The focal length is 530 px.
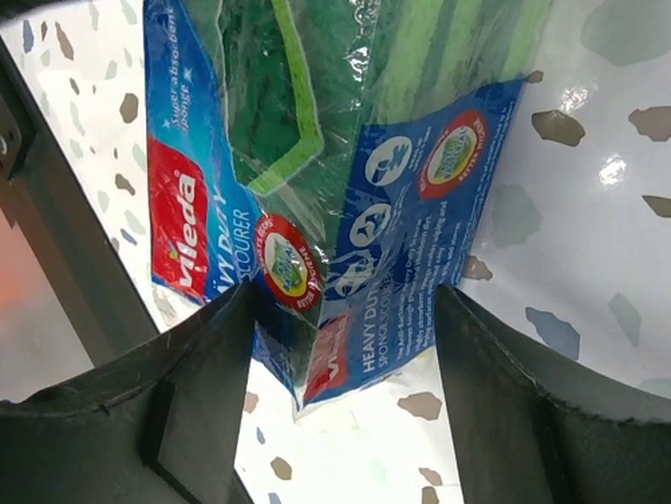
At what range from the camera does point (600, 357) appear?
0.149m

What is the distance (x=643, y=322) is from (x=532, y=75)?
0.234ft

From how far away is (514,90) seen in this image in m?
0.128

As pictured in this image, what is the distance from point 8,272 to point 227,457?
430 mm

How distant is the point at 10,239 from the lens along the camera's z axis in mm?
427

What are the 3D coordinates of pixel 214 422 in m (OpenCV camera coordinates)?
(-0.023, 0.033, 0.103)

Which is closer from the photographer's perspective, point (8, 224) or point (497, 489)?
point (497, 489)

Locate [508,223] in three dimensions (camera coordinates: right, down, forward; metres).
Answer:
(0.050, -0.008, 0.152)

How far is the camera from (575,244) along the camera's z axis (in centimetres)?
14.2

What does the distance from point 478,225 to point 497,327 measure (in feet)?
0.194

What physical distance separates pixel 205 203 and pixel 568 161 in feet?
0.314

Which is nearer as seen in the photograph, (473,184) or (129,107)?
(473,184)

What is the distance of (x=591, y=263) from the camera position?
141 mm

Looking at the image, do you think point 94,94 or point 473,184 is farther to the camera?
point 94,94

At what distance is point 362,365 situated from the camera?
15.2 cm

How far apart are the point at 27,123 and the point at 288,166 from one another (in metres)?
0.295

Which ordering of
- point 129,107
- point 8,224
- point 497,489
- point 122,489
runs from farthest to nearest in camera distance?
point 8,224 → point 129,107 → point 497,489 → point 122,489

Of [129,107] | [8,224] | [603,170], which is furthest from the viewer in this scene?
[8,224]

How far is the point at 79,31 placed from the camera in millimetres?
265

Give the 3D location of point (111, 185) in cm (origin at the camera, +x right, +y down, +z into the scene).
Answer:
(-12.6, -3.8, 29.9)

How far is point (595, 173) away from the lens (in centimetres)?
13.2

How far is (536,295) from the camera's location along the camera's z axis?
155mm

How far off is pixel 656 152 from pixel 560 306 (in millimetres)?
51
